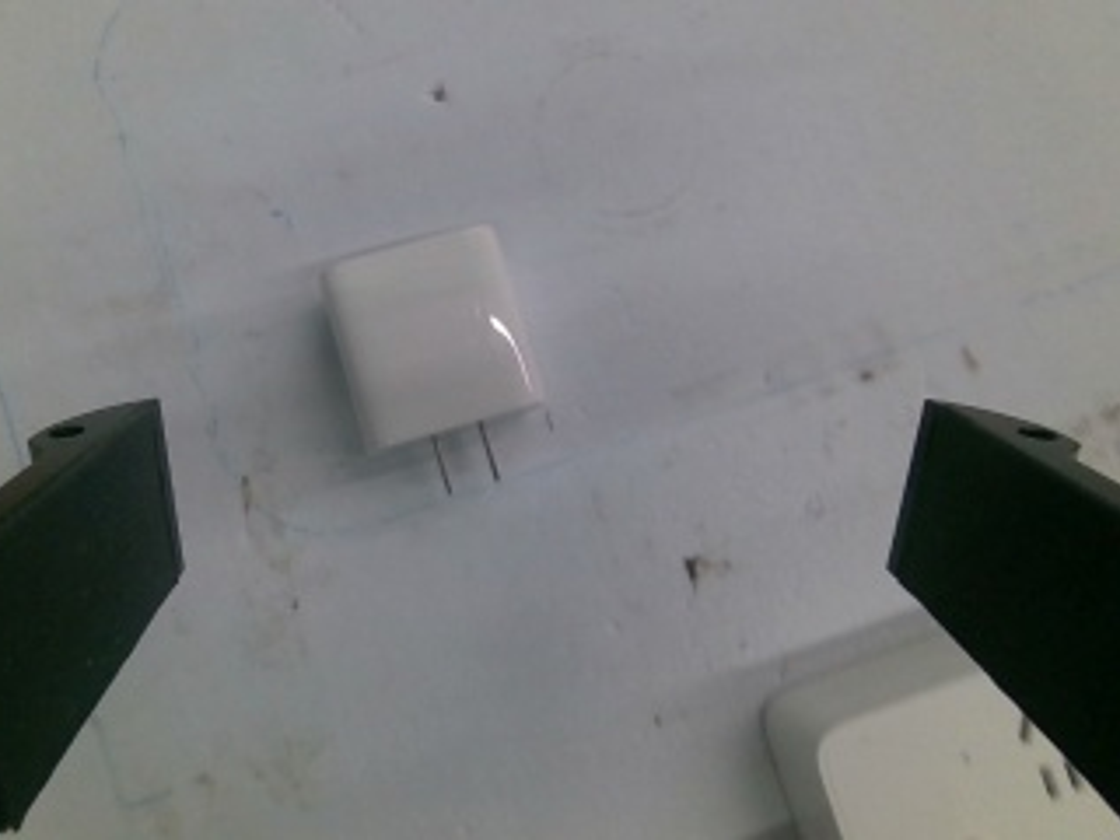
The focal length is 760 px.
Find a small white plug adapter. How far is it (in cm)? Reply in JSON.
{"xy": [432, 358], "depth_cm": 18.9}
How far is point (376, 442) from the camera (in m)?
0.188
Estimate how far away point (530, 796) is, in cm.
20.6
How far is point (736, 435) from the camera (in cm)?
21.8
